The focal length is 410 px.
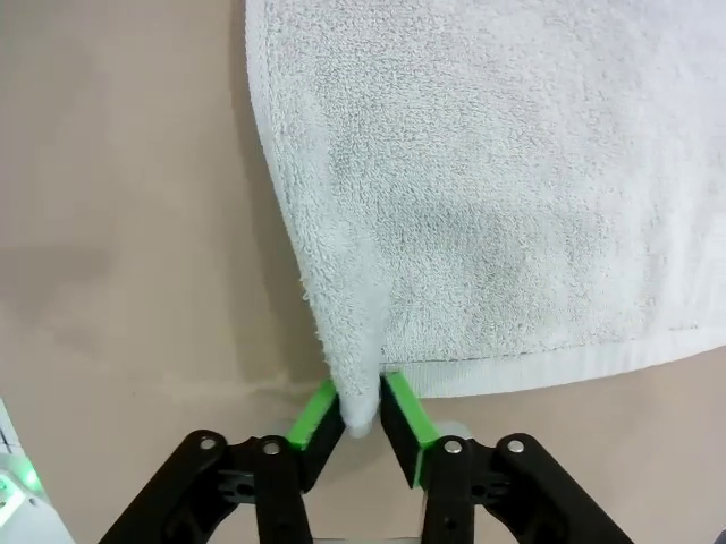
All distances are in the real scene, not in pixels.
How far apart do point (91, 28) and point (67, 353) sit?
0.126m

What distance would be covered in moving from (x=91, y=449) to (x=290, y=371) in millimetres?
108

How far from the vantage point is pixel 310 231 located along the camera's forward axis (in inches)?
4.88

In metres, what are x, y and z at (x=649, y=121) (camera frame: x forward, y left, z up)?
(0.133, -0.118, 0.066)

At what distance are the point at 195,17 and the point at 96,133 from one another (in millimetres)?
52

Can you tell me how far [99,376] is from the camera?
13.8 cm

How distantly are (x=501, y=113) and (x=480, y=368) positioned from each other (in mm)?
91

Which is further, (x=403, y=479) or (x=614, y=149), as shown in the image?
(x=403, y=479)

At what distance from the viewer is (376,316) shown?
13.4 centimetres

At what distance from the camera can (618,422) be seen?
0.173 metres

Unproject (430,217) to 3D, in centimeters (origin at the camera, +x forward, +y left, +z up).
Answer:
(13.1, -2.1, 2.0)

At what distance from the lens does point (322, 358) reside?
0.477 ft

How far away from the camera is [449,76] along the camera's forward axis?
0.121 meters

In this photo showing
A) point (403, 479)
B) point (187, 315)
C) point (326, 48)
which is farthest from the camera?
point (403, 479)

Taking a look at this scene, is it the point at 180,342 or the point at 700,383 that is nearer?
the point at 180,342

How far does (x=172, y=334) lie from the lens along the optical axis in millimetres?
137

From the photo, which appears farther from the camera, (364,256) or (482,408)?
(482,408)

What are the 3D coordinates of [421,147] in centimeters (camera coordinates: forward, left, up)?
(12.6, -1.8, 4.2)

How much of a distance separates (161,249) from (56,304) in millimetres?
55

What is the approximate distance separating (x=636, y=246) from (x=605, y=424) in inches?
3.60

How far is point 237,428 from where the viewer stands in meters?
0.150

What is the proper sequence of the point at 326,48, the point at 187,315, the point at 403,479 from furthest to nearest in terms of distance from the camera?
the point at 403,479
the point at 187,315
the point at 326,48

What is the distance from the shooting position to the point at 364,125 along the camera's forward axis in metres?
0.123
